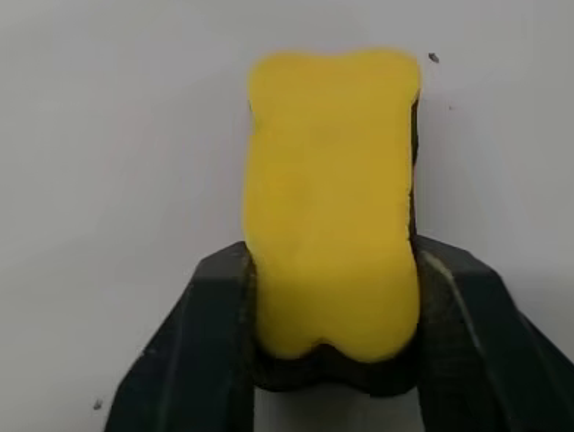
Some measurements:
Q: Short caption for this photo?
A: Yellow sponge between dark gripper fingers
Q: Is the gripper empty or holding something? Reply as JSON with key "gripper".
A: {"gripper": "holding something"}
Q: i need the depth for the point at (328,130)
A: 10.0 cm
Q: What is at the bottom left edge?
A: A dark gripper finger
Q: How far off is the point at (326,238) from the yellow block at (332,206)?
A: 0.6 cm
